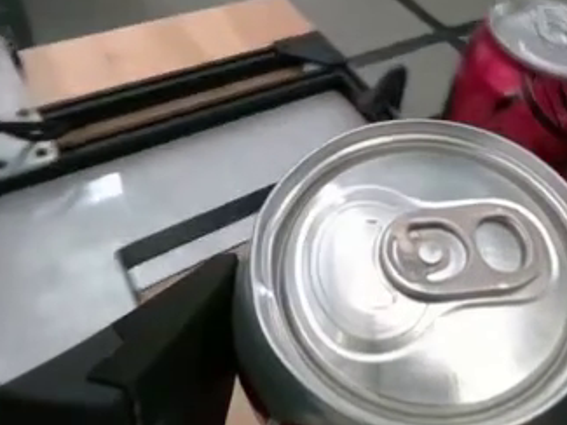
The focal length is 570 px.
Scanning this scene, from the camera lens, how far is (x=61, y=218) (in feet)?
1.576

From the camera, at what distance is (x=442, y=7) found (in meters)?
2.222

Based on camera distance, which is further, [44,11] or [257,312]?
[44,11]

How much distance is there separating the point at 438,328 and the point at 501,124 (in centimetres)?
14.5

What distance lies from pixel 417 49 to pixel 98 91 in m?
1.704

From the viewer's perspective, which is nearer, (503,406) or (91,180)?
(503,406)

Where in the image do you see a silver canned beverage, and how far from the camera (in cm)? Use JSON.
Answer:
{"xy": [428, 260], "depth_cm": 8.3}

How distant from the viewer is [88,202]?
0.492 meters

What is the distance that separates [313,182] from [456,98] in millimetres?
155

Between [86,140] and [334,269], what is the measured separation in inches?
18.51

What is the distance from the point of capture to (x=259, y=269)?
0.086 metres

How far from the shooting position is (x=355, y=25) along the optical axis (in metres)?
2.104

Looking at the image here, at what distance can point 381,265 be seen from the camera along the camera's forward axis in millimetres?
84

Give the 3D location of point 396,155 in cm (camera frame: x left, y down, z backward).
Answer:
(-1.9, -1.0, -9.3)

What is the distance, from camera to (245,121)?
1.842 ft

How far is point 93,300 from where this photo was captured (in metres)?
0.433

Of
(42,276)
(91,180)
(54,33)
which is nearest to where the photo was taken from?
(42,276)

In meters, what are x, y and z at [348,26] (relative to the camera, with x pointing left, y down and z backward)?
(-0.248, -0.702, -2.101)
